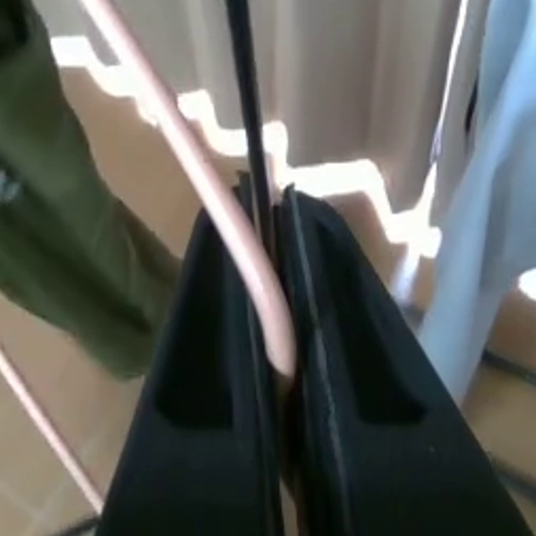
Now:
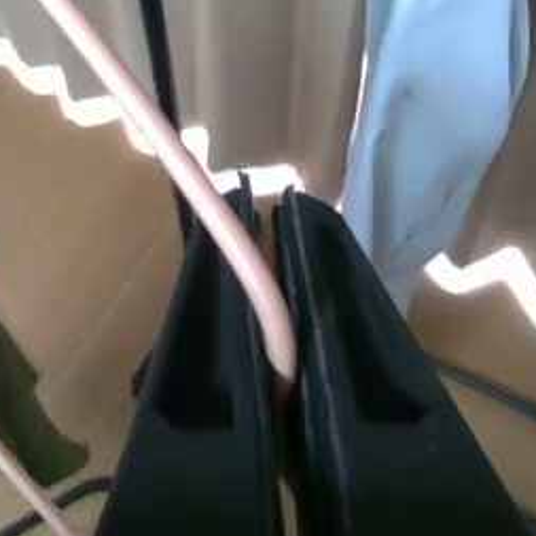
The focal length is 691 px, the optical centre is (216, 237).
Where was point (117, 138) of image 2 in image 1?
[195, 138]
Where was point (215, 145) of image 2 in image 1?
[294, 141]
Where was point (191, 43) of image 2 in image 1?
[274, 45]
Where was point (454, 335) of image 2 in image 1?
out of view
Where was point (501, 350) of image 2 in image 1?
out of view
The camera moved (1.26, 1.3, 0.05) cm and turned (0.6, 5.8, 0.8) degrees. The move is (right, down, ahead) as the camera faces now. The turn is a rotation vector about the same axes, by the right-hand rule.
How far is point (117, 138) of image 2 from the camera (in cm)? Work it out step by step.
In image 1: (195, 138)
Lens distortion: small
Corrected for the turn = (195, 138) rotated by (-0.6, -5.8, -0.8) degrees = (123, 145)
Shift in y = 145 - 138 = 7 px, too small to triangulate
Depth by eye ≈ 125.3 cm
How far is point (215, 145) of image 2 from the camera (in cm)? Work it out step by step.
In image 1: (294, 141)
Lens distortion: small
Corrected for the turn = (294, 141) rotated by (-0.6, -5.8, -0.8) degrees = (222, 148)
Shift in x = 222 - 215 = 7 px, too small to triangulate
Depth by eye ≈ 102.0 cm
